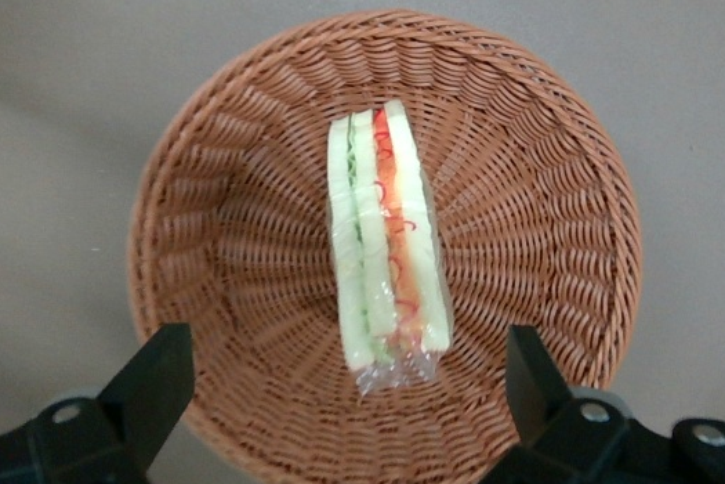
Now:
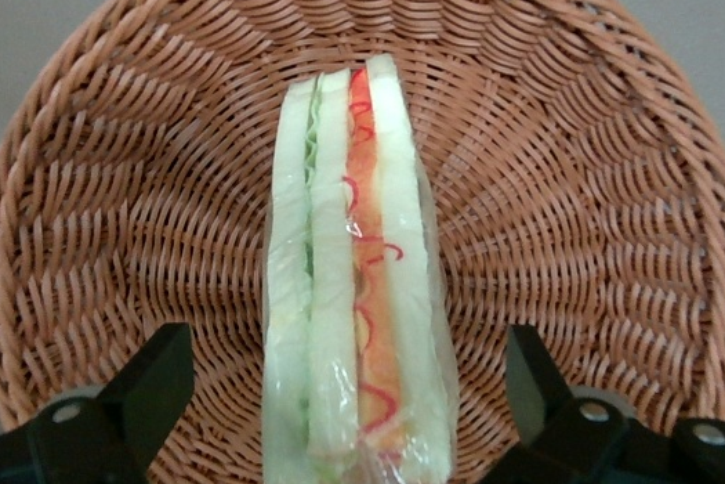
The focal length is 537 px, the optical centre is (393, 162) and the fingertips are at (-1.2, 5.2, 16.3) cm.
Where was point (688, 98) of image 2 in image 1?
[594, 124]
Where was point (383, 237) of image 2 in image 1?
[403, 216]
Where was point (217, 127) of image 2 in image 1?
[280, 151]
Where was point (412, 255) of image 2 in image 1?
[421, 226]
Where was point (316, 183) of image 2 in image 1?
[358, 186]
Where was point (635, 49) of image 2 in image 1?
[559, 93]
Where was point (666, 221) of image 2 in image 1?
[587, 204]
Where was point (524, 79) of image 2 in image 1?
[490, 111]
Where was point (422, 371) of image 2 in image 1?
[431, 290]
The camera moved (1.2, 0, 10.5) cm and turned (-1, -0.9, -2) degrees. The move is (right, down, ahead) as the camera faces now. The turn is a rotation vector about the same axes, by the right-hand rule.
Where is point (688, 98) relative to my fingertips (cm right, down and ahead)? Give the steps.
Same point in image 1: (594, 124)
Lens distortion: small
Corrected for the turn = (594, 124) rotated by (1, 0.9, 2) degrees = (605, 122)
Shift in x = 605 − 688 = -83 px
Pixels from centre = 605 − 393 = 212 px
Depth = (focal length × move right − pixels from centre × move ahead) / shift = (537 × 1.2 − 212 × 10.5) / (-83) = (644.4 − 2226) / (-83) = -1581.6 / (-83) = 19.1 cm
Right of the camera = (x − centre x) × depth / focal length = (688 − 393) × 19.1 / 537 = 10.5 cm
Down from the camera = (y − centre y) × depth / focal length = (98 − 162) × 19.1 / 537 = -2.3 cm
Offset = (right, down, depth) − fingertips = (10.5, -2.3, 19.1) − (-1.2, 5.2, 16.3) = (11.7, -7.5, 2.8) cm
Between the fingers? no
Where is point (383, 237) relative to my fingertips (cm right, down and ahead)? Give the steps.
Same point in image 1: (403, 216)
Lens distortion: small
Corrected for the turn = (403, 216) rotated by (1, 0.9, 2) degrees = (410, 207)
Shift in y = 207 − 237 = -30 px
Pixels from centre = 207 − 162 = 45 px
Depth = (focal length × move down − pixels from centre × move ahead) / shift = (537 × 0 − 45 × 10.5) / (-30) = (0 − 472.5) / (-30) = -472.5 / (-30) = 15.8 cm
Right of the camera = (x − centre x) × depth / focal length = (383 − 393) × 15.8 / 537 = -0.3 cm
Down from the camera = (y − centre y) × depth / focal length = (237 − 162) × 15.8 / 537 = 2.2 cm
Offset = (right, down, depth) − fingertips = (-0.3, 2.2, 15.8) − (-1.2, 5.2, 16.3) = (0.9, -3.0, -0.5) cm
Between the fingers? no
